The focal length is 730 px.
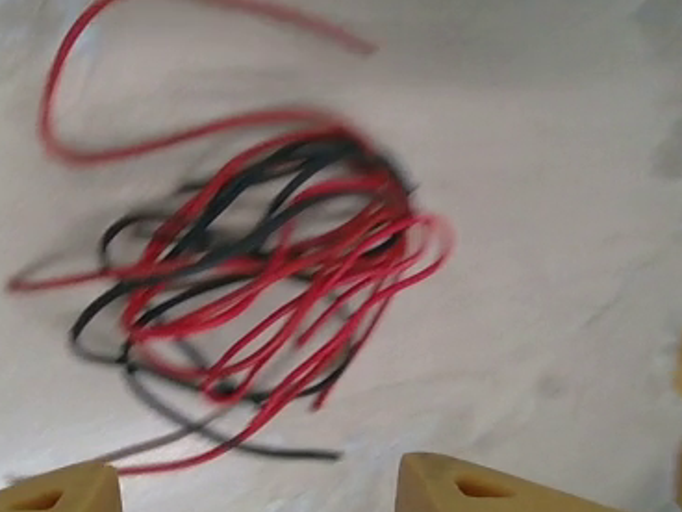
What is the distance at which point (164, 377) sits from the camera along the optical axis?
0.26 m

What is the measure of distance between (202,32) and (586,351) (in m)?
0.29

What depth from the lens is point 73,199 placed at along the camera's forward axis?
0.23 meters

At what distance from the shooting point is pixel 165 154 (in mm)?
253

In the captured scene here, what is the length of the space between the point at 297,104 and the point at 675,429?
0.36 metres

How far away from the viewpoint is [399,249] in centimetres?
30.8

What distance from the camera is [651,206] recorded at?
0.46m

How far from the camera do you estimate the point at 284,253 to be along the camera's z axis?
27.7 cm

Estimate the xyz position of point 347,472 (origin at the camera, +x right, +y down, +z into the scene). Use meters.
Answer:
(0.002, 0.095, 0.324)

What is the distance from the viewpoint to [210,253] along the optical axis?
10.38 inches

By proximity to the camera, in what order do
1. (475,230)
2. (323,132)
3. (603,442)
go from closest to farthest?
(323,132), (475,230), (603,442)

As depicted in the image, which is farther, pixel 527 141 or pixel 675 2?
pixel 675 2

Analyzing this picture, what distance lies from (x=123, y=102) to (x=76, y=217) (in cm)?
4.3

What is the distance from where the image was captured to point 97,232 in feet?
0.79

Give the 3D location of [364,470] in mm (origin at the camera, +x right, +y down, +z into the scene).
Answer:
(9, 95, 331)

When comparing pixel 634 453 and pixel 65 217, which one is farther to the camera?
pixel 634 453

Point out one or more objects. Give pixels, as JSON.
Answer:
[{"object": "cables", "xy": [254, 251]}]

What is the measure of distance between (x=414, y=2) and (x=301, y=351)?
160mm
